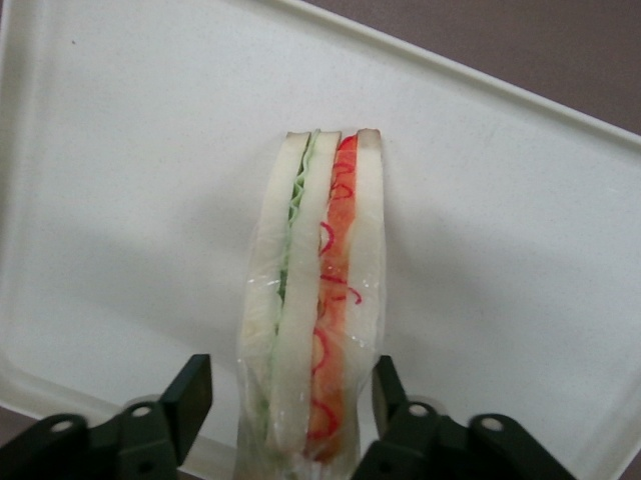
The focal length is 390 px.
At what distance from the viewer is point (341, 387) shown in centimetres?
12.7

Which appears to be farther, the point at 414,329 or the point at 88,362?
the point at 88,362

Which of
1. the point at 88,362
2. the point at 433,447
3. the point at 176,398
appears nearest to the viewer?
the point at 433,447

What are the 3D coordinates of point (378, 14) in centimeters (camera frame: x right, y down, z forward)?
(2.5, -10.7, 17.8)

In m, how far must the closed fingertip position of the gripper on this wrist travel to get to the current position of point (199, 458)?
0.134

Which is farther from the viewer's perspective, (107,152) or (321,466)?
(107,152)

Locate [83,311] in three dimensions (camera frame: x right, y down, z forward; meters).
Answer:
(-0.140, 0.039, 0.226)

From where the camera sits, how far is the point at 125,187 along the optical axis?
8.09 inches

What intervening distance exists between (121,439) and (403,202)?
0.152 meters

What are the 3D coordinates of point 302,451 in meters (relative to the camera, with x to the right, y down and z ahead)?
(-0.006, 0.065, 0.122)

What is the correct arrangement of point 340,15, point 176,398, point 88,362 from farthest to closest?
1. point 88,362
2. point 340,15
3. point 176,398

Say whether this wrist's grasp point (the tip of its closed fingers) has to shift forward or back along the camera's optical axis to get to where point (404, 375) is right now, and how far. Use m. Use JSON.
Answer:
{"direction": "forward", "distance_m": 0.058}

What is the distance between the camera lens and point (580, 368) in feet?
0.699

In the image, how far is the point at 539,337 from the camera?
0.690ft

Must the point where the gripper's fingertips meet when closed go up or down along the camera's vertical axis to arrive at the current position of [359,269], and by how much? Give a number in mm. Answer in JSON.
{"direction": "up", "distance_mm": 43}

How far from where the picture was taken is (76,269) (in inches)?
8.65

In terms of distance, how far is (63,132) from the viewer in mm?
200

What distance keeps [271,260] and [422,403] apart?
7.3cm

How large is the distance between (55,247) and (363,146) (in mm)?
179

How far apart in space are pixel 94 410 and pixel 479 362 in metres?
0.235

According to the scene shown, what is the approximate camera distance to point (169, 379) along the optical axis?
23.4 centimetres

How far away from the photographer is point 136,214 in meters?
0.209

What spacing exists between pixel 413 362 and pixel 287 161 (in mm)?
131

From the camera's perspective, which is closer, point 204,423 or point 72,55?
point 72,55

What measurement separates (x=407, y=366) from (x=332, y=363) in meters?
0.105

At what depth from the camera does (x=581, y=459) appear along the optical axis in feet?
0.745

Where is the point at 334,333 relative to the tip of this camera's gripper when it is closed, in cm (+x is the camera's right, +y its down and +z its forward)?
(1.6, -2.2, -3.0)
